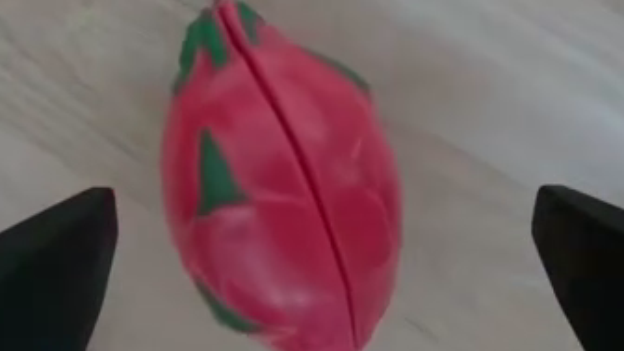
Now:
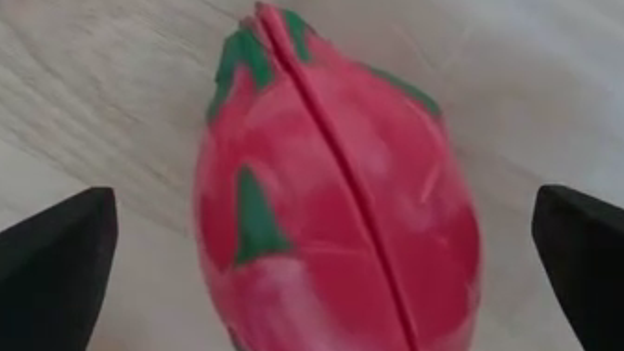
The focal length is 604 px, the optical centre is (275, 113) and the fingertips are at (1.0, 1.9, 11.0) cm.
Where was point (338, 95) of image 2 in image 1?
[284, 74]
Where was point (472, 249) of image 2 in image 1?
[394, 202]
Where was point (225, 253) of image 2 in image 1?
[189, 205]
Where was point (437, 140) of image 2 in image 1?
[365, 111]
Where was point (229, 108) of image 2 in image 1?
[191, 84]
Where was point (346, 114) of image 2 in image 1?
[290, 90]
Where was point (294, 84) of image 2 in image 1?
[246, 64]
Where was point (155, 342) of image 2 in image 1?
[121, 299]
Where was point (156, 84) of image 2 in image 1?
[120, 66]
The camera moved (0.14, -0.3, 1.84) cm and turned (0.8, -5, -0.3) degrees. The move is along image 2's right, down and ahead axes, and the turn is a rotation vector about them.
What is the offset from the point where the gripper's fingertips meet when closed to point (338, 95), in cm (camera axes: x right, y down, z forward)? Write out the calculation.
Match in image 1: (284, 74)
Lens distortion: small
Corrected for the turn = (284, 74) rotated by (-0.8, 5, 0.3) degrees = (337, 82)
Disparity in y = 82 - 95 = -13 px
Pixels from centre = 82 - 113 = -31 px
Depth = (focal length × move down - pixels from centre × move ahead) / disparity = (604 × (-0.3) - (-31) × 1.84) / (-13) = (-181.2 - (-57.04)) / (-13) = -124.16 / (-13) = 9.6 cm
Right of the camera = (x - centre x) × depth / focal length = (338 - 275) × 9.6 / 604 = 1.0 cm
Down from the camera = (y - centre y) × depth / focal length = (95 - 113) × 9.6 / 604 = -0.3 cm
From the fingertips = (right, down, depth) - fingertips = (1.0, -0.3, 9.6) - (1.0, 1.9, 11.0) = (0.0, -2.2, -1.4) cm
Between the fingers? no
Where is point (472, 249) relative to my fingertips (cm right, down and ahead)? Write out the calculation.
Match in image 1: (394, 202)
Lens distortion: small
Corrected for the turn = (394, 202) rotated by (-0.8, 5, 0.3) degrees = (450, 213)
Disparity in y = 213 - 249 = -36 px
Pixels from centre = 213 - 113 = 100 px
Depth = (focal length × move down - pixels from centre × move ahead) / disparity = (604 × (-0.3) - 100 × 1.84) / (-36) = (-181.2 - 184) / (-36) = -365.2 / (-36) = 10.1 cm
Right of the camera = (x - centre x) × depth / focal length = (472 - 275) × 10.1 / 604 = 3.3 cm
Down from the camera = (y - centre y) × depth / focal length = (249 - 113) × 10.1 / 604 = 2.3 cm
From the fingertips = (right, down, depth) - fingertips = (3.3, 2.3, 10.1) - (1.0, 1.9, 11.0) = (2.3, 0.4, -0.9) cm
Between the fingers? maybe
